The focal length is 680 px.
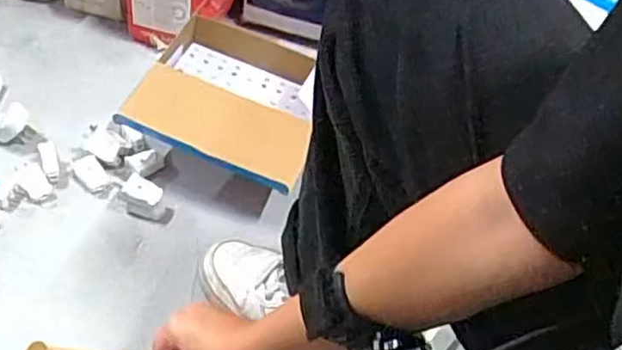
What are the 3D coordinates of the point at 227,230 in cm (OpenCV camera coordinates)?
(-9.7, 6.3, 76.5)

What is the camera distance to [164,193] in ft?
2.550

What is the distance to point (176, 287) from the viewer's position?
0.703 meters

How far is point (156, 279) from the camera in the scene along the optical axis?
710mm

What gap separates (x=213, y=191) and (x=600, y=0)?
1.453ft

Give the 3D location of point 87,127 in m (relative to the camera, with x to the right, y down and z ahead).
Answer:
(-0.281, -0.059, 0.822)

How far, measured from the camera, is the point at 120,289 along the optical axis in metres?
0.698

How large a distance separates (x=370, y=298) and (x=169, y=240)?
1.318 ft

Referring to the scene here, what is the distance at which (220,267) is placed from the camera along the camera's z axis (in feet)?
2.235

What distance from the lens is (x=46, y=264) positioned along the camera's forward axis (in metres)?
0.698

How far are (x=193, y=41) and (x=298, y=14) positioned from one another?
0.553 ft

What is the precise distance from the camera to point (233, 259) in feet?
2.262

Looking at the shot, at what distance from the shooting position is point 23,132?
78.5 centimetres

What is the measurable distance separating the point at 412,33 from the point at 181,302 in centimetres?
41.8

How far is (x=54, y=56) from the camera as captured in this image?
934 mm

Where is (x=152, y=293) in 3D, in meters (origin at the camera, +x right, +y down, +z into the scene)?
(-0.167, 0.124, 0.696)
